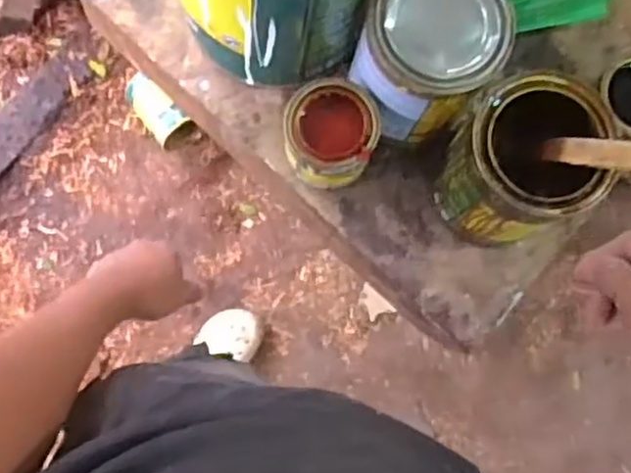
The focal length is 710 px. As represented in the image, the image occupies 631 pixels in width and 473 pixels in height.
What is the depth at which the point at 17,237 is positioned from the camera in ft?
4.340

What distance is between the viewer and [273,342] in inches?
51.88

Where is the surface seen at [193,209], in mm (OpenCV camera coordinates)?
(-228, -51, 1319)

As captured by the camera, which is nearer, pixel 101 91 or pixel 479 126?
pixel 479 126

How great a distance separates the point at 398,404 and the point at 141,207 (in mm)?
609

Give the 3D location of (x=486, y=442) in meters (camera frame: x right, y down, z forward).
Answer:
(0.322, 0.388, 1.337)

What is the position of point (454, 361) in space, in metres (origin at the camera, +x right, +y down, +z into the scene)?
(0.260, 0.236, 1.333)

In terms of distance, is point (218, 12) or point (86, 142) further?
point (86, 142)

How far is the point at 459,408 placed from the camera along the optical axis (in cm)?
133.7

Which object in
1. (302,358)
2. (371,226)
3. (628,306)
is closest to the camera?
(628,306)

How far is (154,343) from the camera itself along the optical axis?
51.71 inches

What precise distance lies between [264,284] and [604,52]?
799mm

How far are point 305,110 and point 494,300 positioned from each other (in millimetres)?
230

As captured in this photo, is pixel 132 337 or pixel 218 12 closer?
pixel 218 12

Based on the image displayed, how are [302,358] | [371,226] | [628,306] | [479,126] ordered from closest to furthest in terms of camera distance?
[628,306] → [479,126] → [371,226] → [302,358]

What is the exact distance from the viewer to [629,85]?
1.884 feet

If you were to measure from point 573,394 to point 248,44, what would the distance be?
3.501ft

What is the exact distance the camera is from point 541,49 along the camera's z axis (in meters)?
0.642

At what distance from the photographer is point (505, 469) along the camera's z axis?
4.424 feet

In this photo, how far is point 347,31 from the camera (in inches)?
22.98

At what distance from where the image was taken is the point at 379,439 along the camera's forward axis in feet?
1.195

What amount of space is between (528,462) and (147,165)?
918 mm

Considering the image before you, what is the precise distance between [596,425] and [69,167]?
3.628 ft
